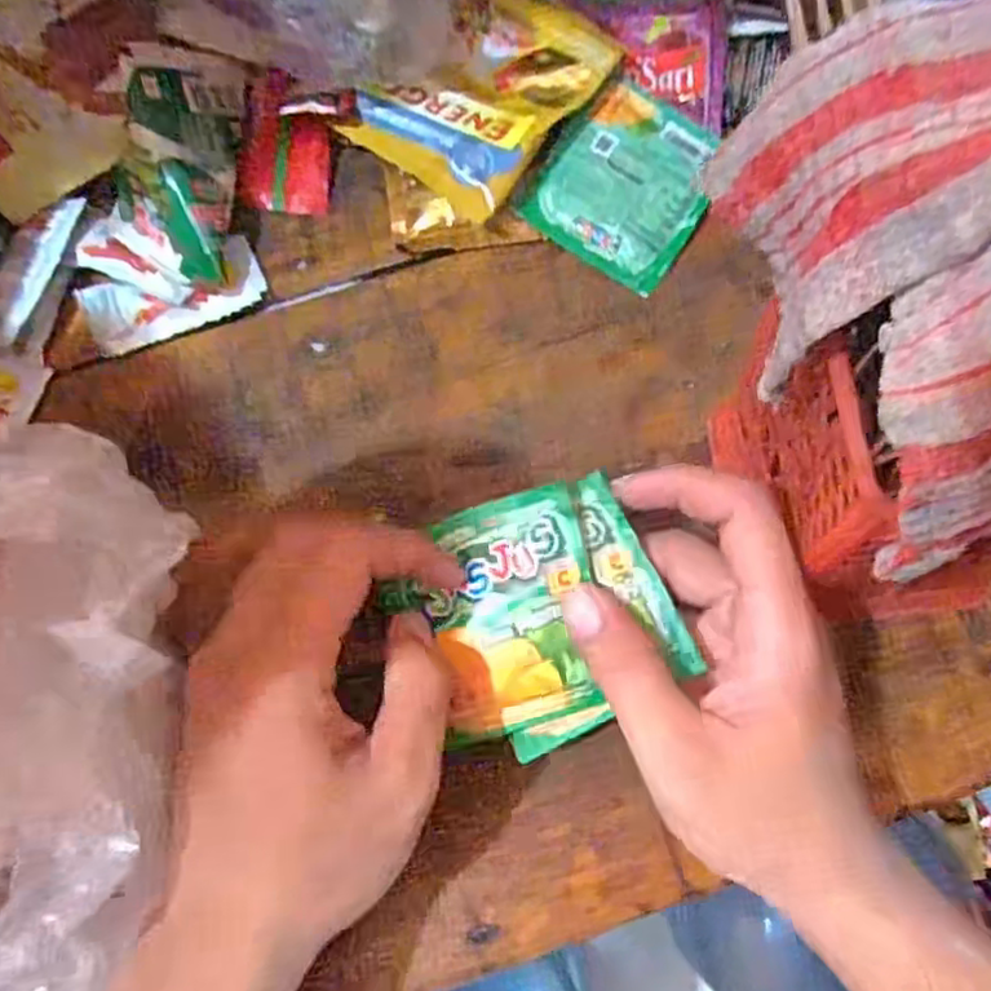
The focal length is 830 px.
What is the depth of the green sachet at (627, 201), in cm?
36.9
